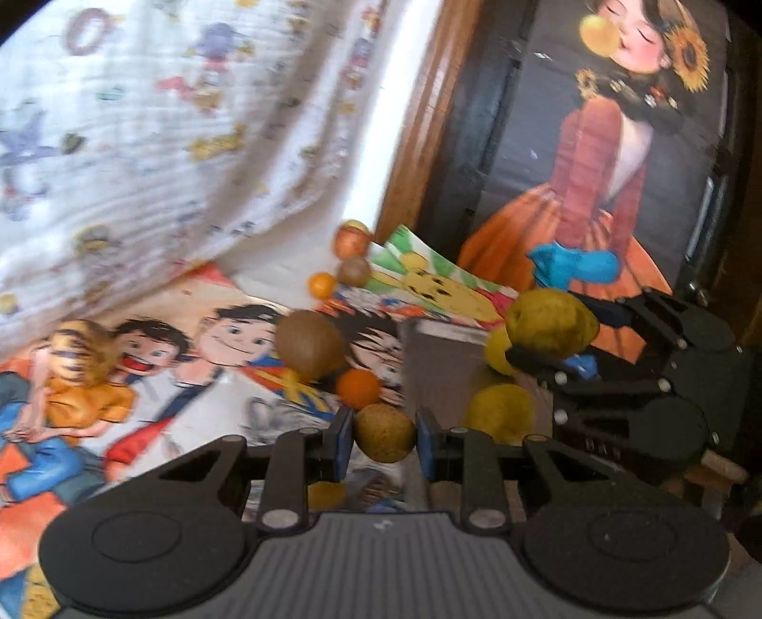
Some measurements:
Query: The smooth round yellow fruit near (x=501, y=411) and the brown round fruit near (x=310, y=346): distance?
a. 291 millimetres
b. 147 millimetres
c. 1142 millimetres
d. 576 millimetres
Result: b
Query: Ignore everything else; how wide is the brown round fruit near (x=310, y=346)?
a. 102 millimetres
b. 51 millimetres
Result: b
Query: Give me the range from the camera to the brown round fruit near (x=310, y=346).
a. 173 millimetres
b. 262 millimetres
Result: b
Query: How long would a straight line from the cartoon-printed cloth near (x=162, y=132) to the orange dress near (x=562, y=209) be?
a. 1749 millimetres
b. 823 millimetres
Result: b
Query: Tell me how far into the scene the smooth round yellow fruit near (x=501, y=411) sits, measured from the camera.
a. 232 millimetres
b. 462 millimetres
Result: a
